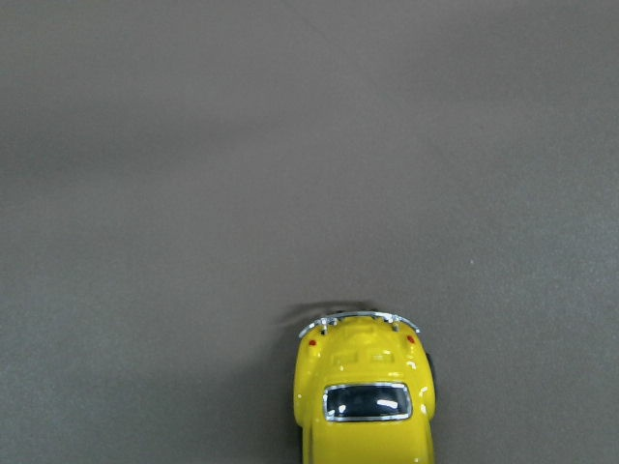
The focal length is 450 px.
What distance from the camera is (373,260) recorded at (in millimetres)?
167

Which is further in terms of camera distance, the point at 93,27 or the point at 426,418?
the point at 93,27

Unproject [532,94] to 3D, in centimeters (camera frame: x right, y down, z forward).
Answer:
(8.2, -5.0, 16.4)

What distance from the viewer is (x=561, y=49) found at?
163 millimetres

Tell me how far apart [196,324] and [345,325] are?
0.191 feet

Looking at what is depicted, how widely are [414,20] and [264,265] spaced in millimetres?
107

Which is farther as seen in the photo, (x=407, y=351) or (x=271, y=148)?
(x=271, y=148)

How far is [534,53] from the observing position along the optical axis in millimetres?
163

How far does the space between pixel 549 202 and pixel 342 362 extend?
0.096 metres

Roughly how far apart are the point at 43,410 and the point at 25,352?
2.4 cm

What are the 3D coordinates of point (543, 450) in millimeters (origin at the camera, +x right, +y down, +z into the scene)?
(86, 82, 165)

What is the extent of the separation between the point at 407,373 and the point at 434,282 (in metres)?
0.038

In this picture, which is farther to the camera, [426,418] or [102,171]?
[102,171]

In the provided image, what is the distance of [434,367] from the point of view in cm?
16.5

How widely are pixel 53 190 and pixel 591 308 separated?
209mm

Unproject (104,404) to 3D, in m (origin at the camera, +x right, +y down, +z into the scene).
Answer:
(-0.080, 0.068, 0.174)

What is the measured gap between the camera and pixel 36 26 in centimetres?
17.3

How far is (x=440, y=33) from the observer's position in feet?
0.541

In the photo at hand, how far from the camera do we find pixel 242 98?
0.169 meters

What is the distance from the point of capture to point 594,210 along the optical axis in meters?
0.163

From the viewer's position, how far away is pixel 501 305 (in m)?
0.165
